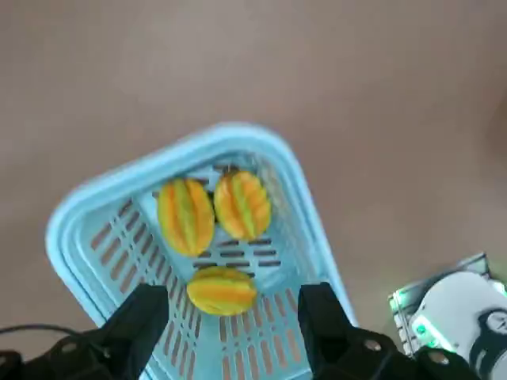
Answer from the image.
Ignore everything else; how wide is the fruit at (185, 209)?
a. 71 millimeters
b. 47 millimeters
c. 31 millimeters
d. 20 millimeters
a
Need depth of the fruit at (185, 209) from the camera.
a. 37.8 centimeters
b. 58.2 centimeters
a
